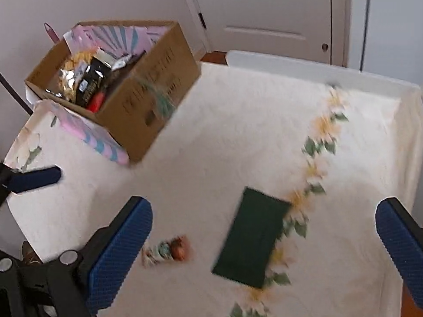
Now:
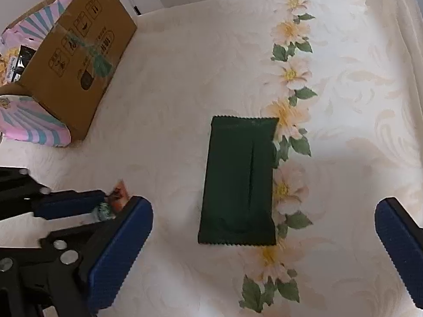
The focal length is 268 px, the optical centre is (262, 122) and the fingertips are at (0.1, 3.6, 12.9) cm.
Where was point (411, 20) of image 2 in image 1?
[415, 158]
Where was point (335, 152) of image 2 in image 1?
[323, 242]
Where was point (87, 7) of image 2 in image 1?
[162, 57]
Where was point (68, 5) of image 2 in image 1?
[146, 51]
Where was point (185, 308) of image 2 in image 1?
[189, 313]
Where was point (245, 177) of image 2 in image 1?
[256, 239]
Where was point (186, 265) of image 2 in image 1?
[198, 285]
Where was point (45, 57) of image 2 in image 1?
[121, 99]
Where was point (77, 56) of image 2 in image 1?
[147, 99]
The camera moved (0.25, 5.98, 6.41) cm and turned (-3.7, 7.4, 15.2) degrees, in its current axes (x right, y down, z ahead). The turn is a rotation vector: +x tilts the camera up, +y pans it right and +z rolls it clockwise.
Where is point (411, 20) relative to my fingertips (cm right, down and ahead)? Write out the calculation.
Same point in image 1: (415, 158)
Lens distortion: too large to triangulate
Estimated depth: about 16.4 cm
Right of the camera: about 10.9 cm
Down from the camera: about -7.5 cm
From the fingertips = (right, down, depth) - fingertips = (10.9, -7.5, 16.4) - (0.1, 3.6, 12.9) = (10.8, -11.1, 3.5) cm
Is that point where the fingertips would close? no
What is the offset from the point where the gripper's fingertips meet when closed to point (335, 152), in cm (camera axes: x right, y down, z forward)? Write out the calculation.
Same point in image 1: (323, 242)
Lens distortion: too large to triangulate
Estimated depth: about 17.2 cm
Right of the camera = (x - centre x) * depth / focal length = (335 - 262) * 17.2 / 268 = 4.7 cm
Down from the camera = (y - centre y) * depth / focal length = (152 - 122) * 17.2 / 268 = 1.9 cm
From the fingertips = (right, down, depth) - fingertips = (4.7, 1.9, 17.2) - (0.1, 3.6, 12.9) = (4.6, -1.7, 4.3) cm
Is that point where the fingertips would close? no
